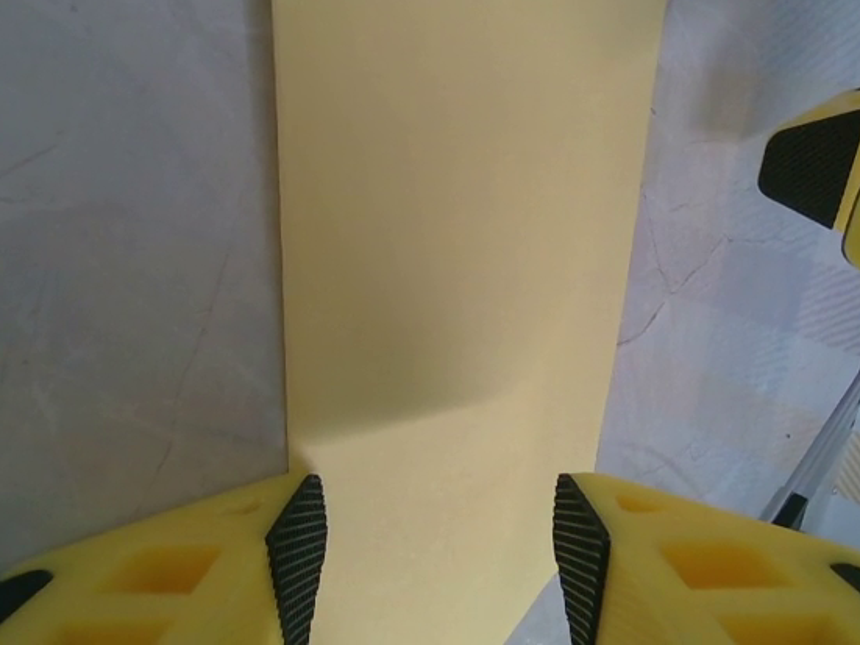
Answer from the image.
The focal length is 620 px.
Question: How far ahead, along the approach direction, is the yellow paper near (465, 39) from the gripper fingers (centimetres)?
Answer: 3cm

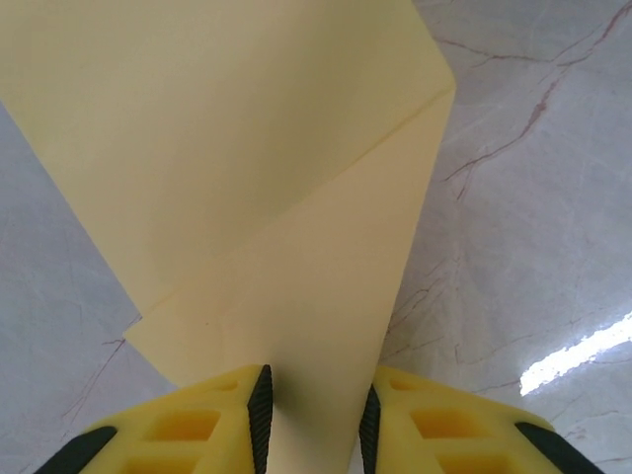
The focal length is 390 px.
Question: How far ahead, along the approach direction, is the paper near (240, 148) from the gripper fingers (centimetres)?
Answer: 3cm

